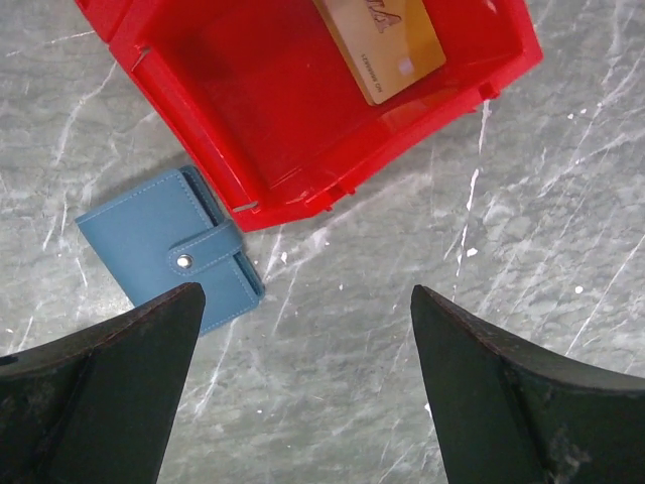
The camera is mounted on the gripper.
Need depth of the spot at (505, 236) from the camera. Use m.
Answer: 0.307 m
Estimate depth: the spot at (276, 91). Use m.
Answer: 0.246 m
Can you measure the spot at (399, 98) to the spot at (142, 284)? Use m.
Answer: 0.204 m
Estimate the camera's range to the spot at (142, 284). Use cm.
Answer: 24.9 cm
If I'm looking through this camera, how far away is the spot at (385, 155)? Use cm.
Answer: 19.2 cm
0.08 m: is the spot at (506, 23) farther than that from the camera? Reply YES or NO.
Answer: YES
